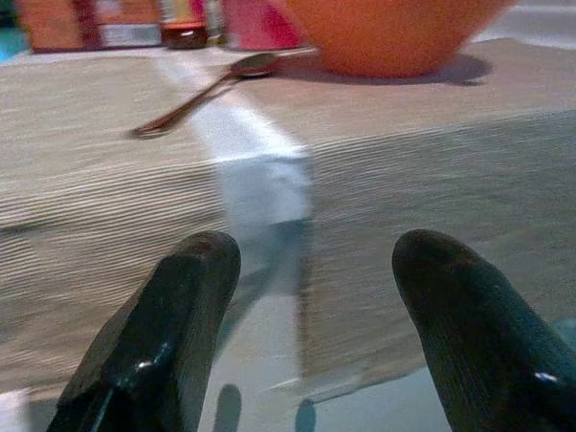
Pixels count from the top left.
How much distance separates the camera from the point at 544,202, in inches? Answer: 9.5 inches
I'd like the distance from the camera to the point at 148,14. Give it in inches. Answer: 19.7 inches
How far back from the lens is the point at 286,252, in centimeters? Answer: 20.1 centimeters
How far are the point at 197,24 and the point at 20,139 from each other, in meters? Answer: 0.361 meters
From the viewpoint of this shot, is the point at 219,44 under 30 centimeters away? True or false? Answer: false
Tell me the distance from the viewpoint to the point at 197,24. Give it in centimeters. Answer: 48.0 centimeters
